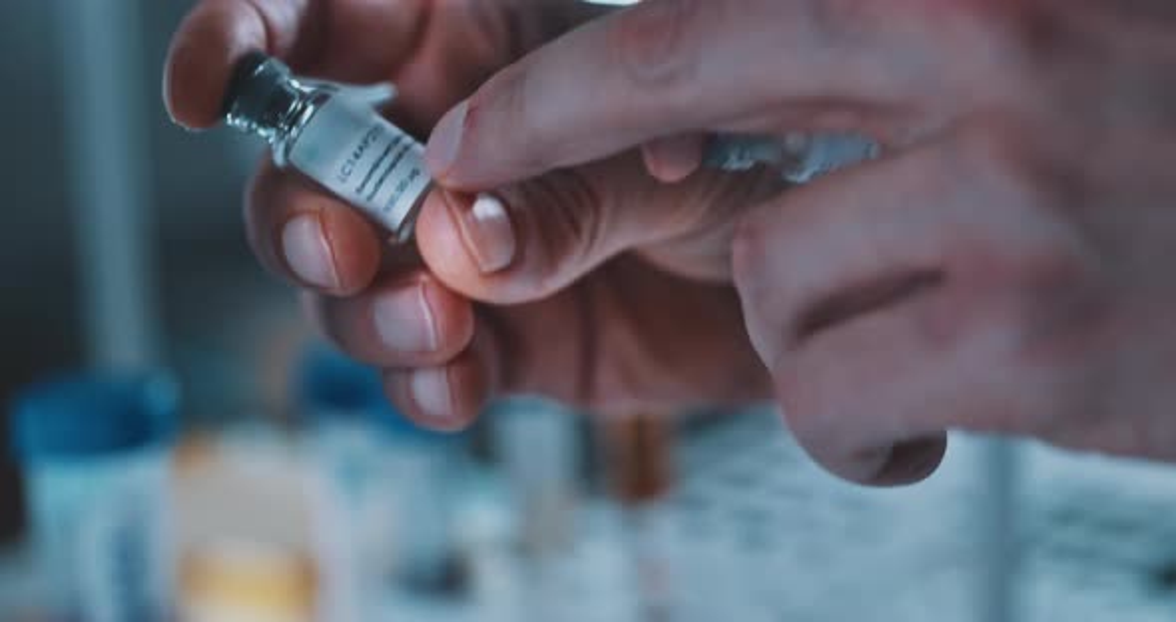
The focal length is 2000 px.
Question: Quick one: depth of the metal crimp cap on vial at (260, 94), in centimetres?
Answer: 33.3 centimetres.

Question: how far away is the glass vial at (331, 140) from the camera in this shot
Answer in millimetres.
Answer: 331 millimetres, roughly.

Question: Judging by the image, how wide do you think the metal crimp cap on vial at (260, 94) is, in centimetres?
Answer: That'd be about 1.3 centimetres.

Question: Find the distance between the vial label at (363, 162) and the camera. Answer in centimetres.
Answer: Roughly 32.9 centimetres.

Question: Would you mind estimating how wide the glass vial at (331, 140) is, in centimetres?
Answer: I'd say 1.6 centimetres.

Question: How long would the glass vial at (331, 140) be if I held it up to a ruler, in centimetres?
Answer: I'd put the glass vial at (331, 140) at 3.8 centimetres.

